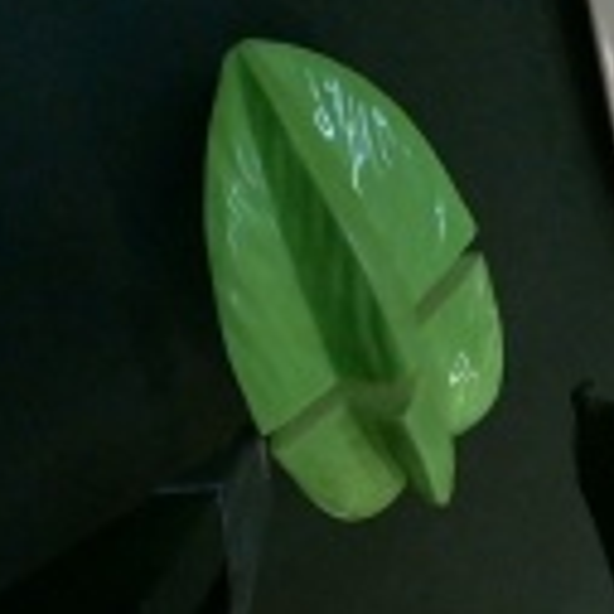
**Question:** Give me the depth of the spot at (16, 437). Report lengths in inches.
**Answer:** 6.5 in.

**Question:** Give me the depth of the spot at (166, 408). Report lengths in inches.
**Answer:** 6.8 in.

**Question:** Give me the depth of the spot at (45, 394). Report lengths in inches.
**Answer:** 6.5 in.

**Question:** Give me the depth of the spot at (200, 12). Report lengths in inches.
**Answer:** 5.9 in.

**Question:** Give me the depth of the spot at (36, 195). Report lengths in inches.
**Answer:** 6.0 in.

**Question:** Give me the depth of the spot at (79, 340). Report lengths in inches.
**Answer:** 6.4 in.

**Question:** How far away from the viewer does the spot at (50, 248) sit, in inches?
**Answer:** 6.1 in.

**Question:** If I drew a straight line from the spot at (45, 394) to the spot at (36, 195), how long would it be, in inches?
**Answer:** 1.3 in.

